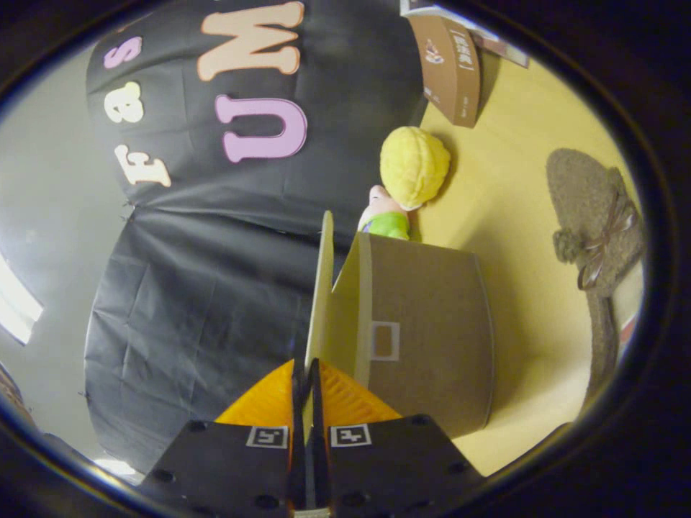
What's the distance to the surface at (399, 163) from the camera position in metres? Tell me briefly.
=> Somewhere near 0.370m.
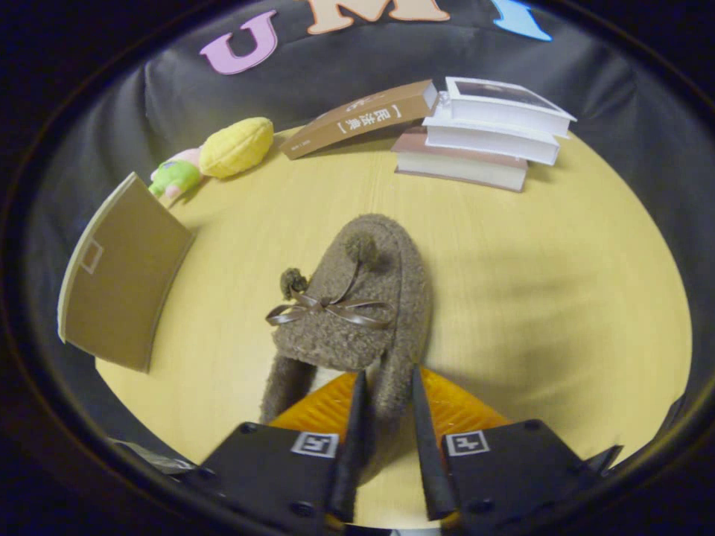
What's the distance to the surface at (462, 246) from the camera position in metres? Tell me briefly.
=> Somewhere near 0.222m.
